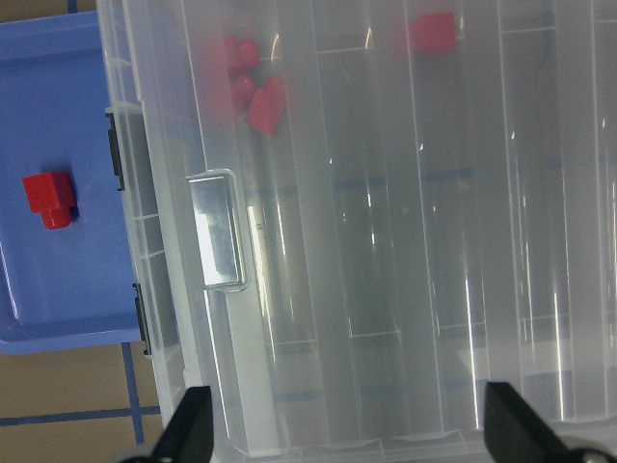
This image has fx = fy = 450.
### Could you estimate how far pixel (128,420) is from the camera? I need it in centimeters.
52.0

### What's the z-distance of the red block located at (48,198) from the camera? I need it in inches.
18.0

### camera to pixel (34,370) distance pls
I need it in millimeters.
511

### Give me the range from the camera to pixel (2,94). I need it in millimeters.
466

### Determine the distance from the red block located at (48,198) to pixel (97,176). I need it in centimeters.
5.2

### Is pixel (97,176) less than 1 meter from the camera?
yes

